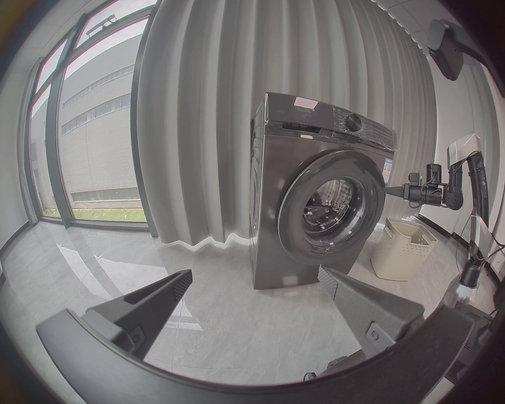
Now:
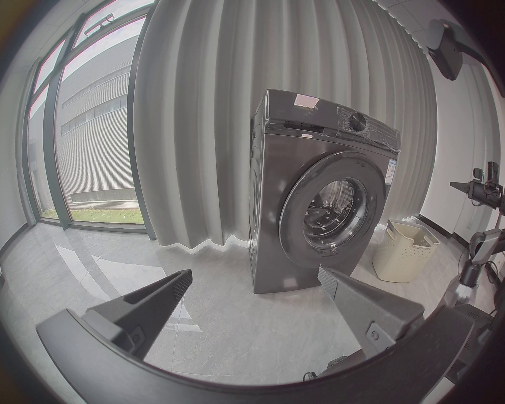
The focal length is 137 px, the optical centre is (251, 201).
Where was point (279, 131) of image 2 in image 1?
[278, 132]
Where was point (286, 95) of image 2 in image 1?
[284, 98]
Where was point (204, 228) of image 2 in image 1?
[205, 226]
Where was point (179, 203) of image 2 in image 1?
[182, 201]
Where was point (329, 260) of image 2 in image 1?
[329, 258]
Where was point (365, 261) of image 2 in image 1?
[364, 259]
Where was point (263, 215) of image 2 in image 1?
[263, 212]
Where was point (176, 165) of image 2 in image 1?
[178, 164]
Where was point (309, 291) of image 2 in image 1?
[308, 287]
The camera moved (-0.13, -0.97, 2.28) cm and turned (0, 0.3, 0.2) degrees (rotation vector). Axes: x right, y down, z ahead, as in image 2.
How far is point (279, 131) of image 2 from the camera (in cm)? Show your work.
Match in image 1: (278, 132)
Lens distortion: too large to triangulate
Estimated depth ~ 33.1 cm
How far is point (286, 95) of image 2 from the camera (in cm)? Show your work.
Match in image 1: (284, 98)
Lens distortion: too large to triangulate
Estimated depth ~ 29.6 cm
